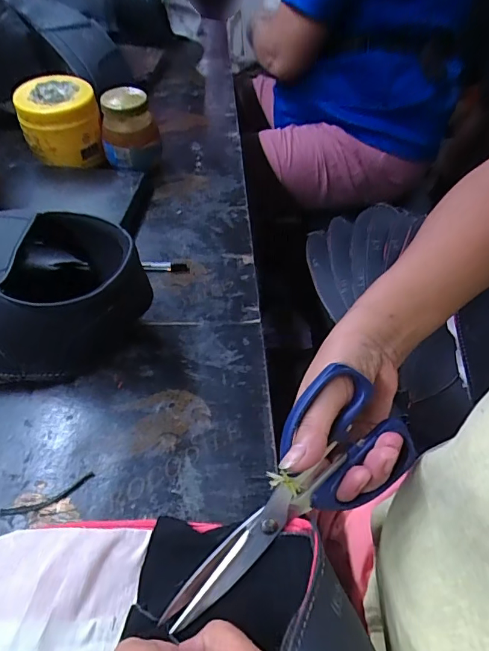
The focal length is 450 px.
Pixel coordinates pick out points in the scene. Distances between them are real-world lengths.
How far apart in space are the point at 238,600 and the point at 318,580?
0.190ft

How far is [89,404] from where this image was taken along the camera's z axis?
0.374m

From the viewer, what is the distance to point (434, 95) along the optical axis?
756 mm

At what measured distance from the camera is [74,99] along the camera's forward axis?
1.767 feet

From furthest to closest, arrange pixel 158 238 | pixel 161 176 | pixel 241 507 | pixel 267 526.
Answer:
1. pixel 161 176
2. pixel 158 238
3. pixel 241 507
4. pixel 267 526

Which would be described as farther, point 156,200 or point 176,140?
point 176,140

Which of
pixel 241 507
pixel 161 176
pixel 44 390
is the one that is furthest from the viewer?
pixel 161 176

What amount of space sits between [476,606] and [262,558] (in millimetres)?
118

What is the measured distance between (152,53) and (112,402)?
0.713m

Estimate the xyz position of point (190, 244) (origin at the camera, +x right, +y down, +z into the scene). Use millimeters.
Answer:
(-61, -92, 509)

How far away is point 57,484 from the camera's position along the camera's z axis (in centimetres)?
33.1

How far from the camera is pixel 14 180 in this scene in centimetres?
51.4

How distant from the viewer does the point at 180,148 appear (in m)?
0.623

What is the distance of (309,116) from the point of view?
2.782ft

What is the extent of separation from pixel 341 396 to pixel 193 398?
143mm

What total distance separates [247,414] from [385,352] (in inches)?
4.82

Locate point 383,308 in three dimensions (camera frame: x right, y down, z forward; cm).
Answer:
(10.2, -1.3, 32.7)

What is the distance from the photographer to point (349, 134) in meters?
0.776

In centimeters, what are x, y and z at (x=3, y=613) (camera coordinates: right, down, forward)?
(-13.9, 16.7, 25.8)

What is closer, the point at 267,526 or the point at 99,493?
the point at 267,526

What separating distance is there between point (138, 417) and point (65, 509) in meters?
0.085

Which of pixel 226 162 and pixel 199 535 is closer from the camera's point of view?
pixel 199 535

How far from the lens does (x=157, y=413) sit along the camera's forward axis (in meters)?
0.371
